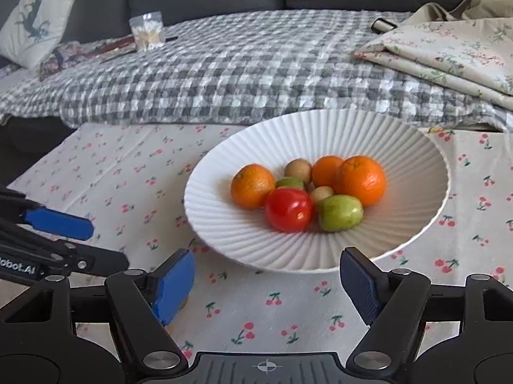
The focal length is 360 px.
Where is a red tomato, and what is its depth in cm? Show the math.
Pixel: (287, 206)
Opposite edges: (264, 209), (313, 209)
Size in pixels = 313 - 264 = 49 px
Physical size ≈ 3.7 cm
Depth = focal length × physical size / size in pixels = 360 × 3.7 / 49 = 27.2 cm
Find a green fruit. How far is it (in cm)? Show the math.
Pixel: (340, 213)
Opposite edges: (318, 216), (363, 208)
Size in pixels = √((363 - 318)² + (216 - 208)²) = 46 px
Physical size ≈ 3.3 cm
Depth = focal length × physical size / size in pixels = 360 × 3.3 / 46 = 25.8 cm
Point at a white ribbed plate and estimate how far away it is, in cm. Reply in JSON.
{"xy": [413, 163], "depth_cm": 28.6}
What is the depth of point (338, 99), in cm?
40.9
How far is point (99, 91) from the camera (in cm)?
58.0
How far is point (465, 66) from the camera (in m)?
0.36
